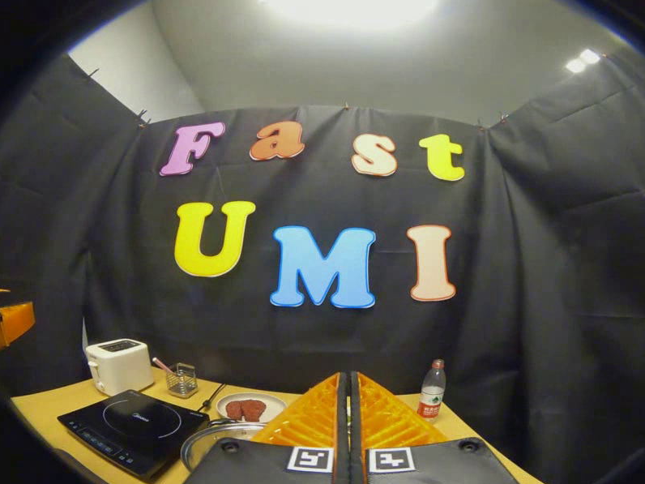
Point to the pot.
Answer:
(216, 442)

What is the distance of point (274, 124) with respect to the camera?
1085 millimetres

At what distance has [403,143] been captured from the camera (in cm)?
104.3

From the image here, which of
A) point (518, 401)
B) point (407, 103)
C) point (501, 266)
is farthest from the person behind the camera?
point (407, 103)

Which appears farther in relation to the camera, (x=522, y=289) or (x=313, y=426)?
(x=522, y=289)

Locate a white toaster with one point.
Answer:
[117, 365]

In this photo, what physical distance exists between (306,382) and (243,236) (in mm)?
638

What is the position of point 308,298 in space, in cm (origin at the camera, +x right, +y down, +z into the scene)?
(-5.0, 21.8, 86.6)

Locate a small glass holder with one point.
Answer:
[181, 379]

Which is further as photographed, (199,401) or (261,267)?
(261,267)

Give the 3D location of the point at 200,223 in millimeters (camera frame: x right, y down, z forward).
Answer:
(-484, -92, 952)

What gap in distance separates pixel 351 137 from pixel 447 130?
48.4 centimetres

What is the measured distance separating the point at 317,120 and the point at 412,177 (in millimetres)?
536

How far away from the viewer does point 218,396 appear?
0.648m

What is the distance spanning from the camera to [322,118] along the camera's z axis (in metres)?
1.097

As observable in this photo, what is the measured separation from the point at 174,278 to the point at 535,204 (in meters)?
1.398

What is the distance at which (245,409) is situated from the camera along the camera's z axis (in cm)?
56.1

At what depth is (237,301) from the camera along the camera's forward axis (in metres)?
0.874

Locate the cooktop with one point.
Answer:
(130,431)

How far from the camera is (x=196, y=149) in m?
1.049

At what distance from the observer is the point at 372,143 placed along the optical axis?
1.046 m
